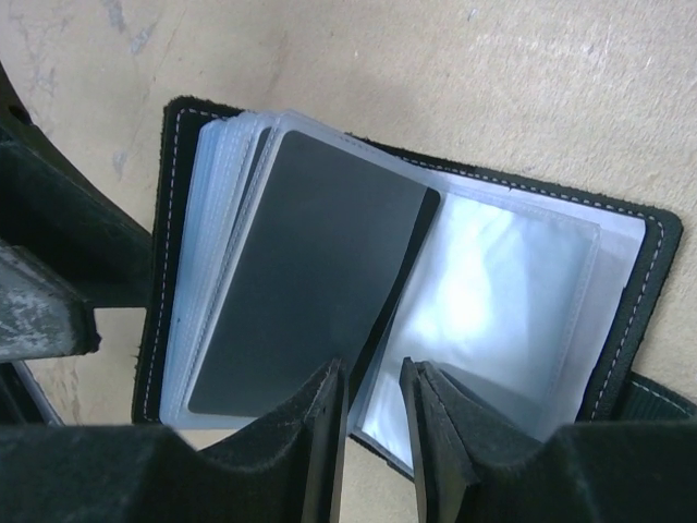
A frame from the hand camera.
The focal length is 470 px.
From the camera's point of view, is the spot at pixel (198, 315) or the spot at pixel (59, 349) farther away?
Looks like the spot at pixel (198, 315).

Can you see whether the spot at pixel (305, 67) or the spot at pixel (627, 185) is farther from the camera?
The spot at pixel (305, 67) sits farther back.

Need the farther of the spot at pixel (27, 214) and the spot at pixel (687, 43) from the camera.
The spot at pixel (27, 214) lies farther out.

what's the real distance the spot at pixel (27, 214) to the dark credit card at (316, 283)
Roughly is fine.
Around 93 mm, point to point.

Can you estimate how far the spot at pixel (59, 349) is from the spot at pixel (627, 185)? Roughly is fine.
That's roughly 144 mm.

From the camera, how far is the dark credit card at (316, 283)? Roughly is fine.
Around 140 mm.

